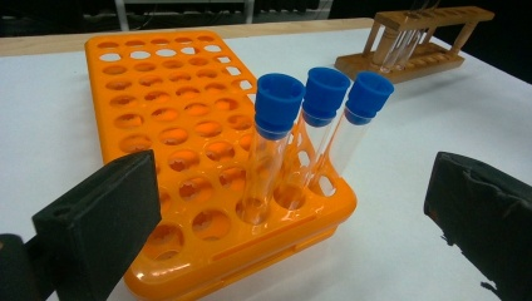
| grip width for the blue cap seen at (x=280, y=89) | 0.014 m. |
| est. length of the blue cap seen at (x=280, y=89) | 0.023 m. |
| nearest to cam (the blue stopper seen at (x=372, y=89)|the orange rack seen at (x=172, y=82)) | The blue stopper. |
